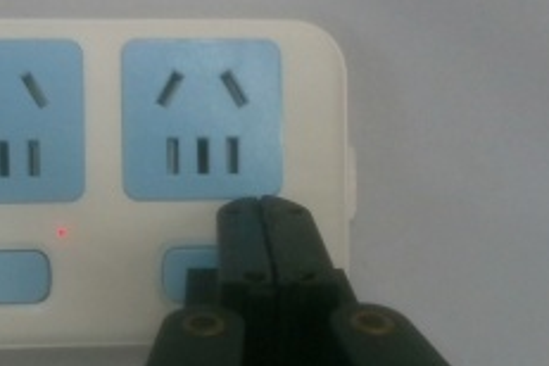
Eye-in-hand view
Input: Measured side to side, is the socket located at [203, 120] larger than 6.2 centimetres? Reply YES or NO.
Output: NO
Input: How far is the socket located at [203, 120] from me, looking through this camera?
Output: Close to 11.0 centimetres.
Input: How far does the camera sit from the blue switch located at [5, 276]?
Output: 10.9 centimetres or so.
